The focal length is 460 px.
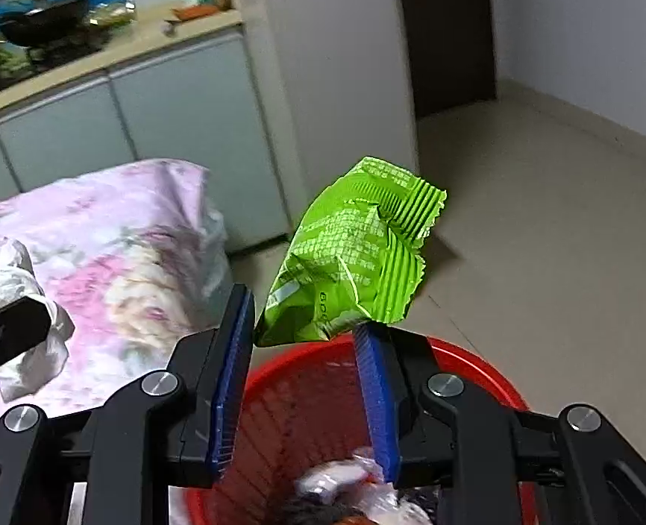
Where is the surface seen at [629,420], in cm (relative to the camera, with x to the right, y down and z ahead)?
(66.7, 37.6, 80.5)

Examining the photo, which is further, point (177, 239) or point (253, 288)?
point (253, 288)

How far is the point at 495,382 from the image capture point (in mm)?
266

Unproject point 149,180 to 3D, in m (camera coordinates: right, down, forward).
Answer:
(-0.219, -0.100, 0.545)

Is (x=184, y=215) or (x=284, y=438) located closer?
(x=284, y=438)

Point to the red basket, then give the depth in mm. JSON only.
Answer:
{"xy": [465, 357], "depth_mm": 288}

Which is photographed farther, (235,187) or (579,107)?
(579,107)

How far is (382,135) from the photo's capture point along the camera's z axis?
3.630ft

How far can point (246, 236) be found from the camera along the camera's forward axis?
1.456 meters

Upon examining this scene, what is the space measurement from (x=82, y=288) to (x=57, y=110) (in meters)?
0.896

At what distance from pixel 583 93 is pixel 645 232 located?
835 mm

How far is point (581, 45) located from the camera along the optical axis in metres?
1.584

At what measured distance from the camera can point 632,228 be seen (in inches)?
49.04

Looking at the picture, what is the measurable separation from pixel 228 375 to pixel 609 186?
1736 mm

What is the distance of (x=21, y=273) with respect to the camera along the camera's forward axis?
15.8 centimetres

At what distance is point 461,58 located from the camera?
6.687 ft

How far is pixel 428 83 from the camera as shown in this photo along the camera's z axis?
2058mm

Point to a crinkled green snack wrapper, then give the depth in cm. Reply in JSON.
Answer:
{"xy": [351, 250], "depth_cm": 11.7}

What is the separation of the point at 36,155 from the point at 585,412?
51.80 inches
